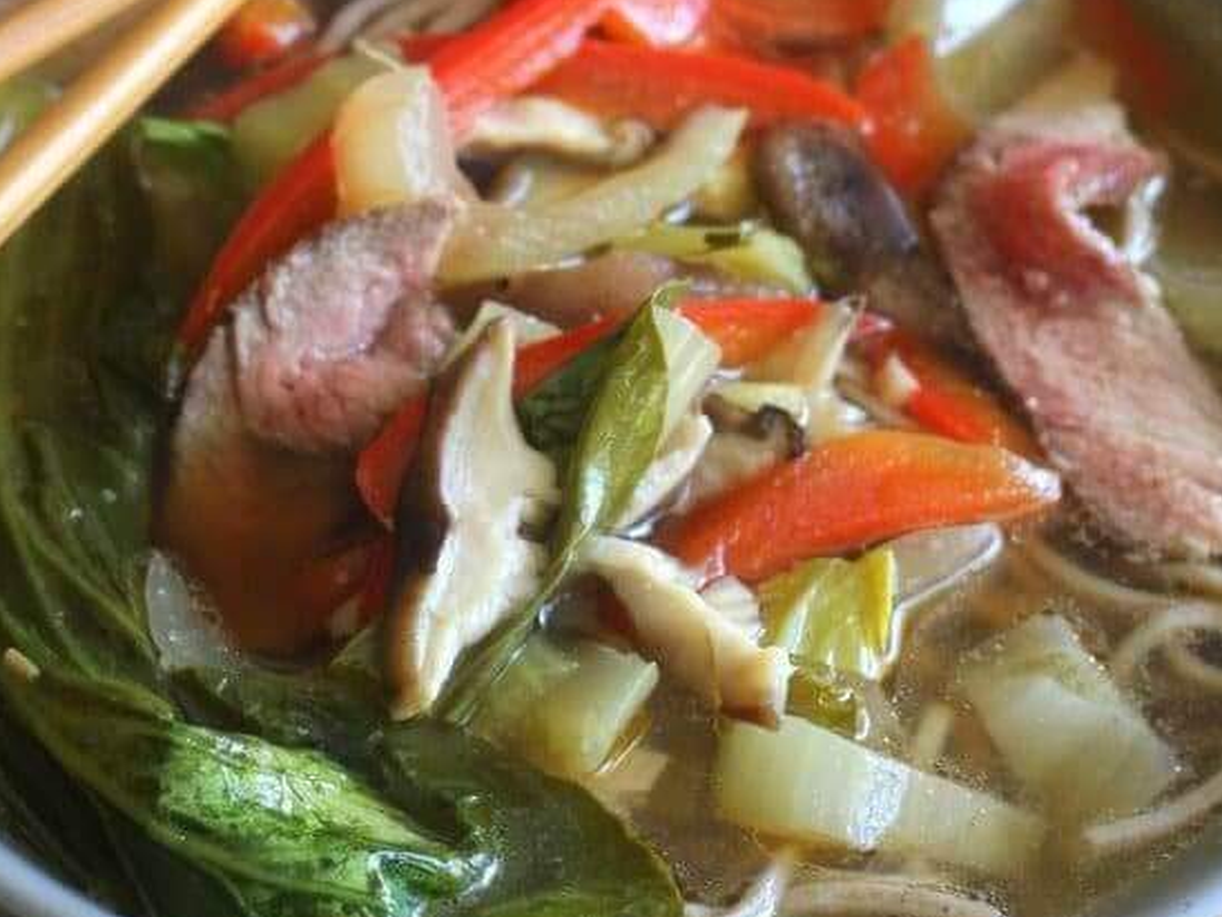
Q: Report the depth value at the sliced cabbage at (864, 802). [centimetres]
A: Approximately 43.6 cm.
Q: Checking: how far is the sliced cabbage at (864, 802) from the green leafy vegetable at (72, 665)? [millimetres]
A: About 78 mm, straight-line.
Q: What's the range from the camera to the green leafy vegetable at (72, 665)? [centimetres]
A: Somewhere near 43.7 cm.
